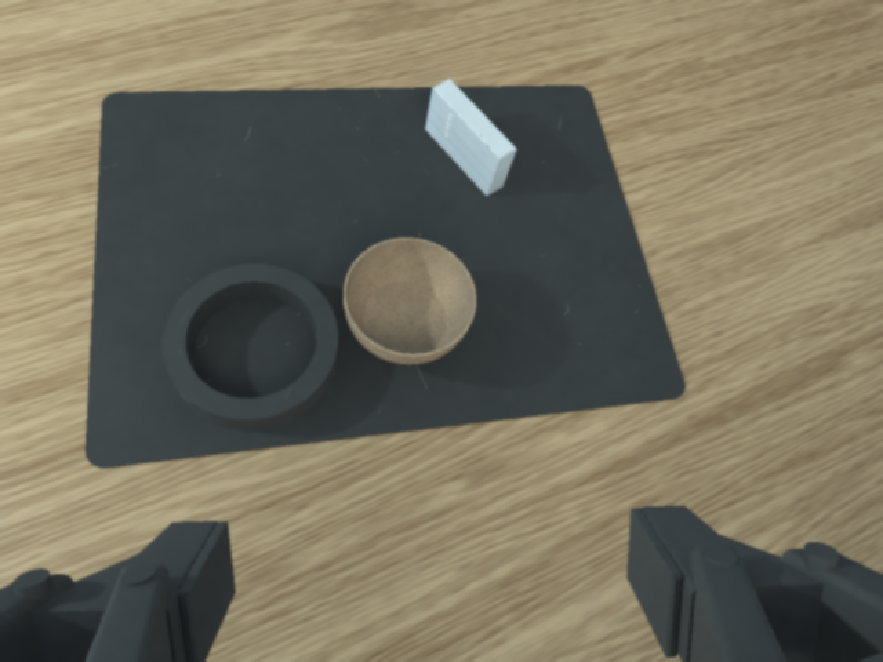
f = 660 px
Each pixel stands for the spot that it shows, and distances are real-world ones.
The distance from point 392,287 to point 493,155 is 116 mm.
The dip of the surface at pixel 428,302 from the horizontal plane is 0 deg.
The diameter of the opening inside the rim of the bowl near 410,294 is 78 mm.
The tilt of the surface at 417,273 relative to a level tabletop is 55 deg.
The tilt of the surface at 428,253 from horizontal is 83 deg.
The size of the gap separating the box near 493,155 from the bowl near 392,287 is 83 mm.
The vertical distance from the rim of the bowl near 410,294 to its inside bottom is 34 mm.
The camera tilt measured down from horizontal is 64 deg.
